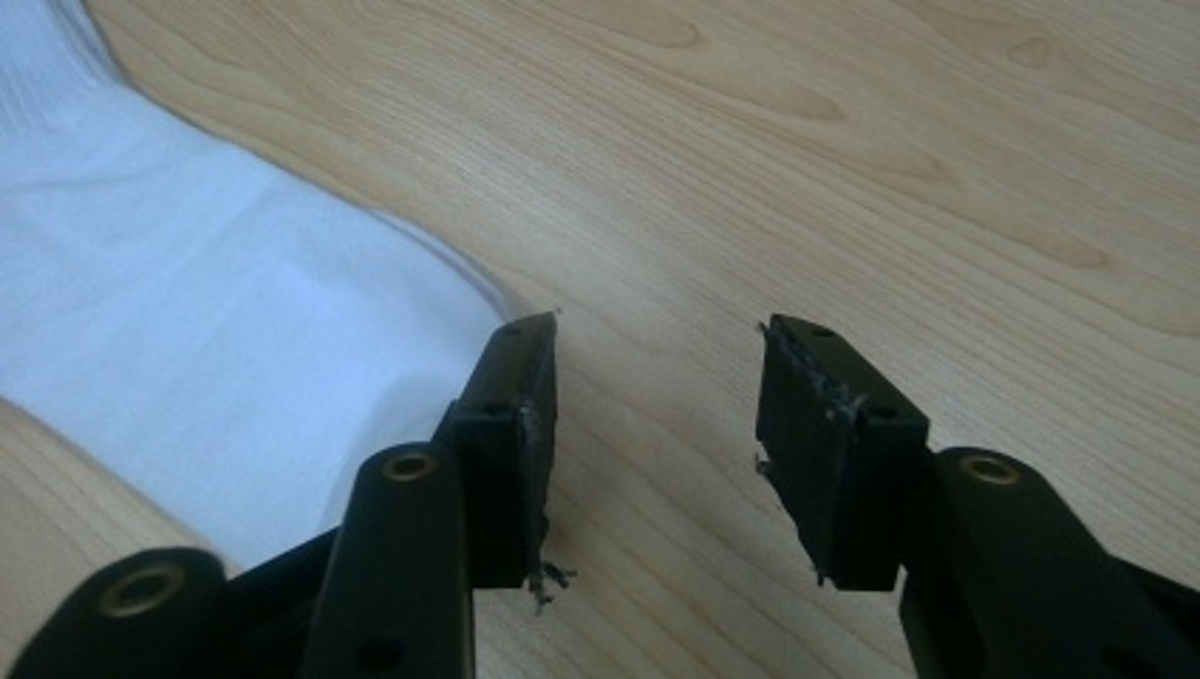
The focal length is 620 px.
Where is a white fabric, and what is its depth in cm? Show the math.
Position in the image: (247, 329)
Edge pixels: (69, 438), (254, 160)
Span in the image = √((254 - 69)² + (438 - 160)²) = 334 px
Real span ≈ 8.6 cm
Depth = focal length · real span / span in the image = 620 · 8.6 / 334 = 16.0 cm
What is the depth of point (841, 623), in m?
0.141
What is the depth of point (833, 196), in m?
0.178
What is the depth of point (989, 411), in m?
0.158
